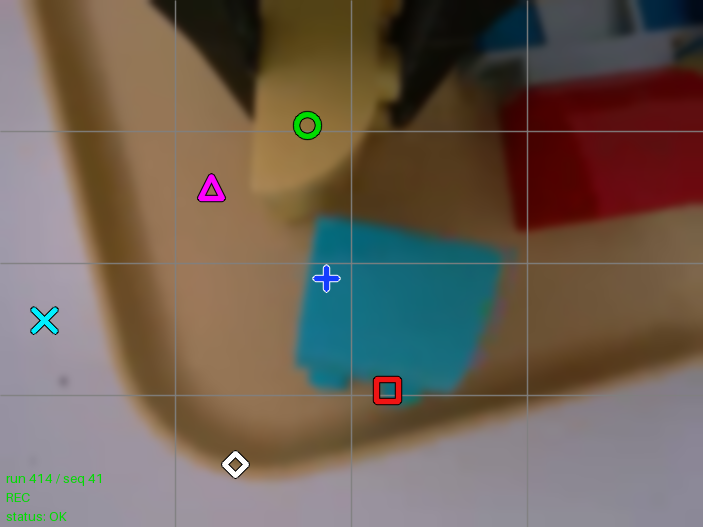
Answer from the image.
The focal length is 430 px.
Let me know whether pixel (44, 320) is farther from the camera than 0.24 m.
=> no
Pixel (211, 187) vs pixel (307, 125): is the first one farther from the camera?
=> yes
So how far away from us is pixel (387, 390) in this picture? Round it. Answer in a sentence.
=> I'd estimate 0.09 m.
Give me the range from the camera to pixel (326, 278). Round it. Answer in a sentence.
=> Pixel (326, 278) sits about 0.08 m away.
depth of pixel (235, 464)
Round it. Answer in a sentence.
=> I'd say 0.10 m.
